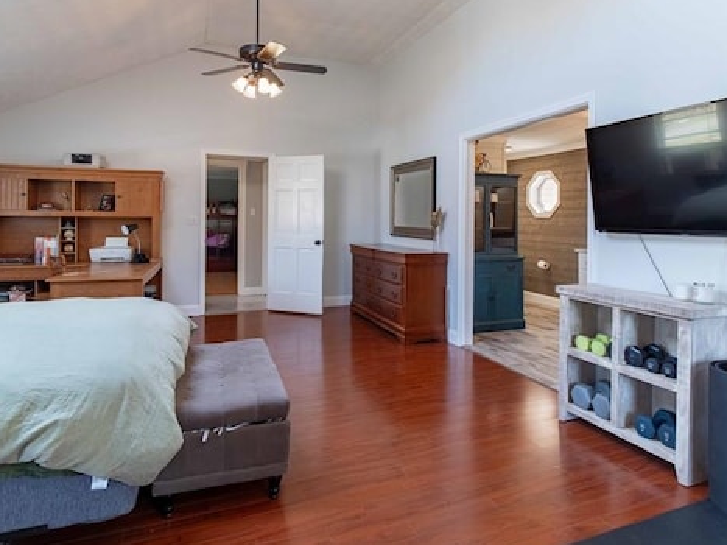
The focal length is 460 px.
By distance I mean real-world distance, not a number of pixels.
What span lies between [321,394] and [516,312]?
9.96 ft

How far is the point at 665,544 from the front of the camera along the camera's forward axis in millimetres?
1889

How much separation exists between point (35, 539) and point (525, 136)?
687 centimetres

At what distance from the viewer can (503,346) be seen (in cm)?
476

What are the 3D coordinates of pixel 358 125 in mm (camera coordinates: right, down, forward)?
(-71, -2208, 6712)

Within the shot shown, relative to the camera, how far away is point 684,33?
2467 mm

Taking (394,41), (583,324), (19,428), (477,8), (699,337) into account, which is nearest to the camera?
(19,428)

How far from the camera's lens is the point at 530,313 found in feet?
21.6

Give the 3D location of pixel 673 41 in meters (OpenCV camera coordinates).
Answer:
(1.77, -1.33, 2.53)

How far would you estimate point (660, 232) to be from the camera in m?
2.57

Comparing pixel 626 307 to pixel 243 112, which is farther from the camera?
pixel 243 112

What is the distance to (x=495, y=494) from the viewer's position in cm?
221

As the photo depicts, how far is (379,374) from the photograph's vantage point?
12.7 feet

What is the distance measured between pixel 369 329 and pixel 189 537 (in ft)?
12.0

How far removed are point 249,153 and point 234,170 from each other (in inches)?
200

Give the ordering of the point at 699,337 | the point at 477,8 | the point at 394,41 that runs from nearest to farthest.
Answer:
1. the point at 699,337
2. the point at 477,8
3. the point at 394,41

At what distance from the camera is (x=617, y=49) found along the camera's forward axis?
2.87m

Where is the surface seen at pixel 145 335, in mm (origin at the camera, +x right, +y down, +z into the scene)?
(-1057, 298, 2268)

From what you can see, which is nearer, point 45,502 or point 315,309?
point 45,502

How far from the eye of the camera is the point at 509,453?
259 centimetres

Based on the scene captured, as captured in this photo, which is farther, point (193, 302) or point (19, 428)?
point (193, 302)

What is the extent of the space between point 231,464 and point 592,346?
217cm

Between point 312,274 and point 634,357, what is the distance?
431cm
